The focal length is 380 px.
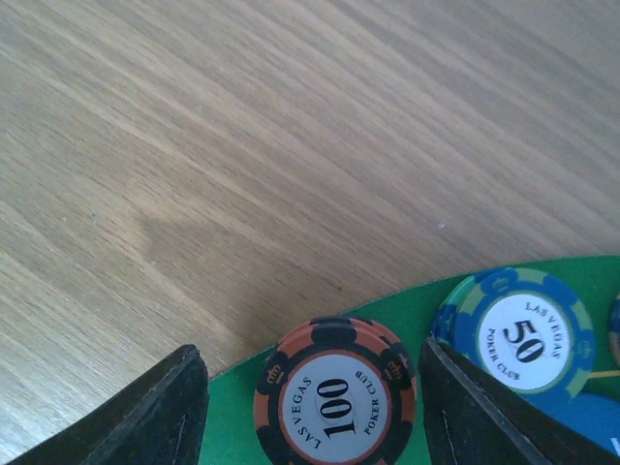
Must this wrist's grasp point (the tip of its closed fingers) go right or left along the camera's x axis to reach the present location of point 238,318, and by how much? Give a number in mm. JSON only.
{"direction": "left", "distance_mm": 22}

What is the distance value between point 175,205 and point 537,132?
4.63 inches

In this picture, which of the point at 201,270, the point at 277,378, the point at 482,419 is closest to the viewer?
the point at 482,419

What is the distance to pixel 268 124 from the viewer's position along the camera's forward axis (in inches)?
4.66

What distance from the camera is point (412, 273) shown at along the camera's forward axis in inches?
4.56

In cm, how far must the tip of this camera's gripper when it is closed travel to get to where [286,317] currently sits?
2.1

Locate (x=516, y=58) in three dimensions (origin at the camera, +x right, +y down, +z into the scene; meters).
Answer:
(0.068, -0.058, 0.125)

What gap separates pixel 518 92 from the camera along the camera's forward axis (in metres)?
0.124

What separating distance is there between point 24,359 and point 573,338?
0.510 feet

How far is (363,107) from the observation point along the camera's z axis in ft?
0.395

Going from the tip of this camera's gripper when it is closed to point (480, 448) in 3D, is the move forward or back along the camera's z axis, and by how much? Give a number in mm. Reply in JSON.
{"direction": "back", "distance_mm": 31}

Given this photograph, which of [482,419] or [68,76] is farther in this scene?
[68,76]

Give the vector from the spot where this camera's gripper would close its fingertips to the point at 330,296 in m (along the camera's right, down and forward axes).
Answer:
(0.005, -0.014, 0.018)

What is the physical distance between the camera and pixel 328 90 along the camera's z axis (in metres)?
0.120

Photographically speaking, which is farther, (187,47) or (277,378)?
(187,47)

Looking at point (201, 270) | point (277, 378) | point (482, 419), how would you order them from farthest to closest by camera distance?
point (201, 270), point (277, 378), point (482, 419)

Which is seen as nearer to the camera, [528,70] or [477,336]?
[477,336]

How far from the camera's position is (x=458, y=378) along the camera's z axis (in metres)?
0.072

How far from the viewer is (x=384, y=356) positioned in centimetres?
9.3

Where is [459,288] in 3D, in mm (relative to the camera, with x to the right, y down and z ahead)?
(42, 15, 107)

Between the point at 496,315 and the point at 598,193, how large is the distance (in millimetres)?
58

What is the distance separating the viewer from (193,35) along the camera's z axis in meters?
0.120

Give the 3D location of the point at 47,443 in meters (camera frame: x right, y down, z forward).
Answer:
(-0.038, 0.030, 0.053)

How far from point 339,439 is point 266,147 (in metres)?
0.083

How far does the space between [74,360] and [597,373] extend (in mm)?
155

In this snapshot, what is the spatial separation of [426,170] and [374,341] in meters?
0.057

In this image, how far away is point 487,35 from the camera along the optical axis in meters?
0.125
